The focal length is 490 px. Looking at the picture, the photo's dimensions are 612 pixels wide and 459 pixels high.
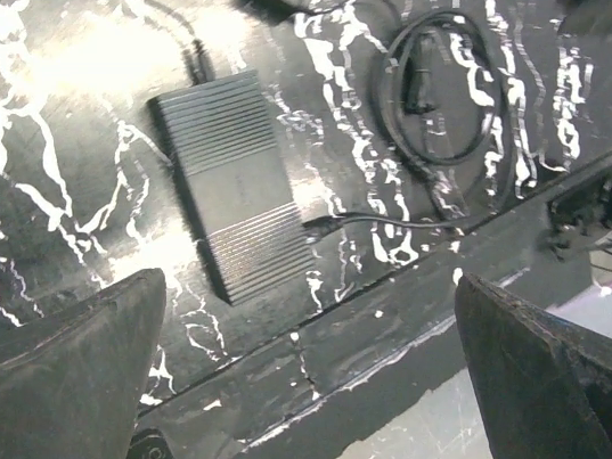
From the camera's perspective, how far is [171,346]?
0.333 metres

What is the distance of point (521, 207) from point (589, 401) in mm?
436

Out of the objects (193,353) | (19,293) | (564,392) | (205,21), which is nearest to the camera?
(564,392)

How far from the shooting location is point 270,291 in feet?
1.189

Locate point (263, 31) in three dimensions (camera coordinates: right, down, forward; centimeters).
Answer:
(-2.9, -13.7, 33.7)

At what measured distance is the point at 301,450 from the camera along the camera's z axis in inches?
15.29

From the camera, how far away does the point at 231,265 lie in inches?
12.60

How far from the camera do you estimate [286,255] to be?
0.336 meters

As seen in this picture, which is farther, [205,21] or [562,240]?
[562,240]

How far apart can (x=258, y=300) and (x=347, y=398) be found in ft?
0.390

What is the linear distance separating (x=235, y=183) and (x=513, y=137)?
0.288 meters

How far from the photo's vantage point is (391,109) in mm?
393

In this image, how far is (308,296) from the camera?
377mm

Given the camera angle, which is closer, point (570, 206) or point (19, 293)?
point (19, 293)

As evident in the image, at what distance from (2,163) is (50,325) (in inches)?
8.73

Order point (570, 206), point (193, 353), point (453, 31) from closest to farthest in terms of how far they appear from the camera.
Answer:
point (193, 353) → point (453, 31) → point (570, 206)

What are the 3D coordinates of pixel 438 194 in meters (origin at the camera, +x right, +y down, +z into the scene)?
(0.115, -0.031, 0.425)

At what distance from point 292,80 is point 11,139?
0.181 m

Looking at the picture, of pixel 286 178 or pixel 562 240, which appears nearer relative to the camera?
pixel 286 178

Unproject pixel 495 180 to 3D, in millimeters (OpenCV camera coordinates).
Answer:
(177, -46, 455)

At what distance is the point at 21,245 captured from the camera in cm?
28.6

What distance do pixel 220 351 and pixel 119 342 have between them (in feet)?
0.793

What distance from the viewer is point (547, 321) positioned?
0.328ft
